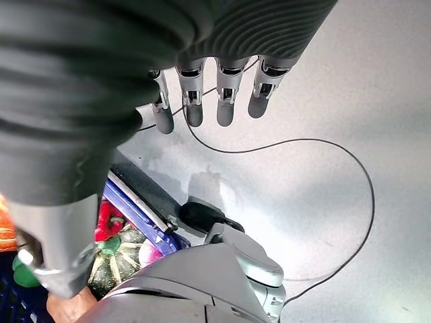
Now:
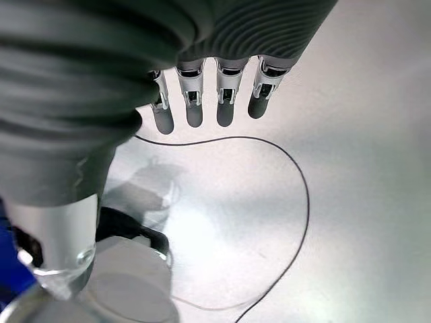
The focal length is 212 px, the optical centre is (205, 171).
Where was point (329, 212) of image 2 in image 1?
[396, 204]
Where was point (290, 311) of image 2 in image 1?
[359, 296]
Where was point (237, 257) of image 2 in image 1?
[304, 245]
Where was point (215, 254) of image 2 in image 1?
[283, 243]
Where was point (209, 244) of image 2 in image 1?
[277, 234]
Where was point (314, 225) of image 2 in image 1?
[381, 217]
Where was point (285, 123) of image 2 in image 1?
[343, 122]
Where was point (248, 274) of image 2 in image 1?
[315, 260]
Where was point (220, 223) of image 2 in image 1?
[285, 216]
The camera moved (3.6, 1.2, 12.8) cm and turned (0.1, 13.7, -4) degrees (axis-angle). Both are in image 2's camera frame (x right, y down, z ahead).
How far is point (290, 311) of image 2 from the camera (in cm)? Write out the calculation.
In image 1: (359, 296)
Lens distortion: small
With the camera's turn undone = (359, 296) rotated by (-0.1, -13.7, 4) degrees = (285, 289)
Parallax in y = 289 - 311 = -22 px
Pixels from centre = 289 - 171 = 118 px
Depth = (focal length · move down - pixels from centre · move ahead) / parallax = (212 · 1.2 - 118 · 12.8) / (-22) = (254.4 - 1510.4) / (-22) = -1256 / (-22) = 57.1 cm
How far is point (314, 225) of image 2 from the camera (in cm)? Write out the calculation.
In image 1: (381, 217)
Lens distortion: small
With the camera's turn undone = (381, 217) rotated by (-0.1, -13.7, 4) degrees = (306, 220)
Parallax in x = 306 - 314 = -8 px, too small to triangulate
Depth by eye ≈ 59.0 cm
